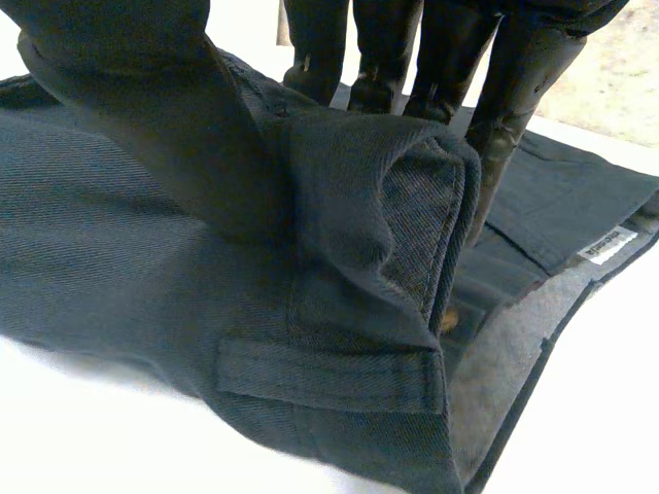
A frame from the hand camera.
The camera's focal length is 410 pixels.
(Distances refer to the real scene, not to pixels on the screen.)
**Question:** How distant is the spot at 584,113 from the spot at 70,435?
**Answer:** 0.72 m.

**Question:** What depth does the camera see the spot at 584,113 at?
**Answer:** 0.61 m.

**Question:** So how far away from us is the spot at 70,435 in this picture?
**Answer:** 0.15 m.

